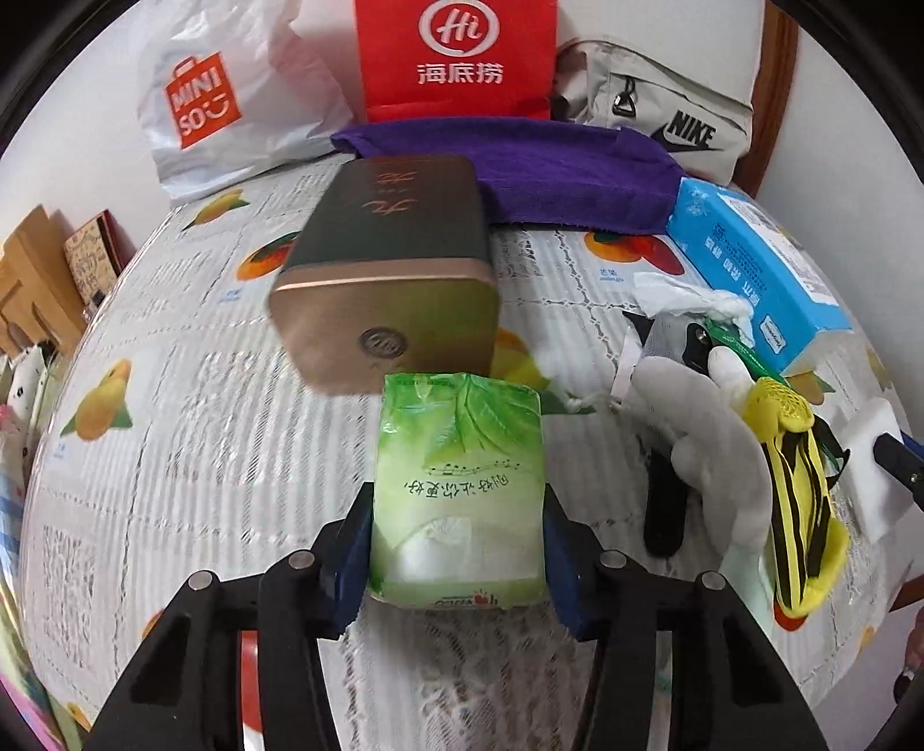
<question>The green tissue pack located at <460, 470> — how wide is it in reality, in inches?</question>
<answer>About 2.0 in</answer>
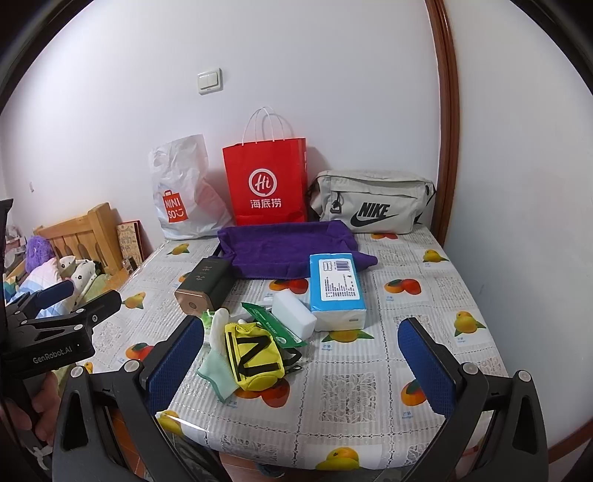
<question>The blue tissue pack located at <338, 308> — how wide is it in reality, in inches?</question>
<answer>About 3.5 in</answer>
